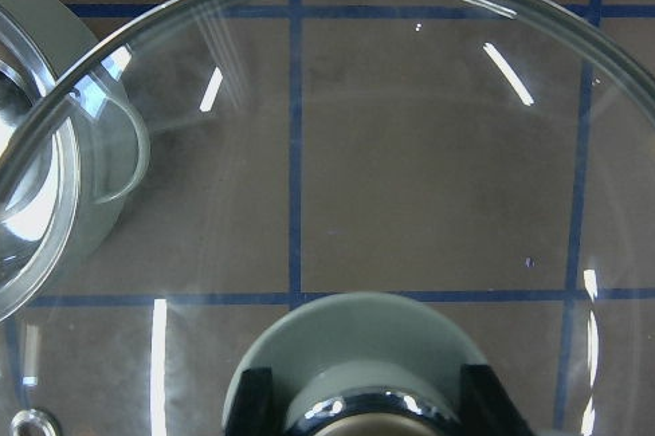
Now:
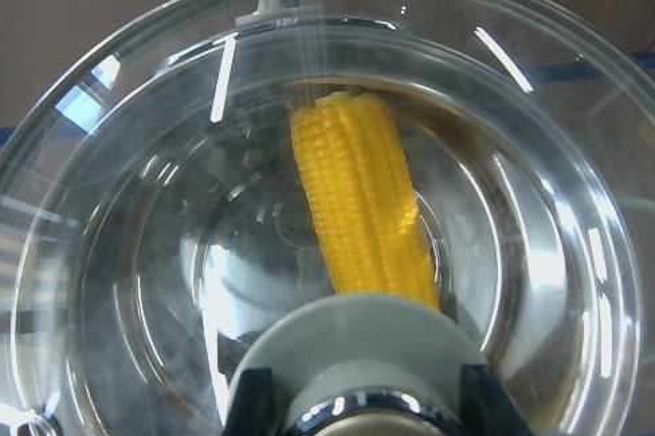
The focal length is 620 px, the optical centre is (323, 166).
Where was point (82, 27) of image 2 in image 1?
out of view
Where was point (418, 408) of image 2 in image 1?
moved
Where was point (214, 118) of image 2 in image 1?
out of view
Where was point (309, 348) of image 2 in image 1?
moved
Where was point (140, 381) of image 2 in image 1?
out of view
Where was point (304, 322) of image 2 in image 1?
moved
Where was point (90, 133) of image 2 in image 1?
out of view
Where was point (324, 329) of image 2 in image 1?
moved
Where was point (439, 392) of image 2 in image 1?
moved
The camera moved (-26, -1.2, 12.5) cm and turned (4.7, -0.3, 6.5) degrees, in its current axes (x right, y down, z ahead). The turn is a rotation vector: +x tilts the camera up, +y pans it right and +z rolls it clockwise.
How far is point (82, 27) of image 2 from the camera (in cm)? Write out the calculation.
Match in image 1: out of view, so can't triangulate
Estimated depth: about 34.7 cm
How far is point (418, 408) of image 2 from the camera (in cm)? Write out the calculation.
Match in image 1: it moved, so can't triangulate
Estimated depth: about 12.9 cm
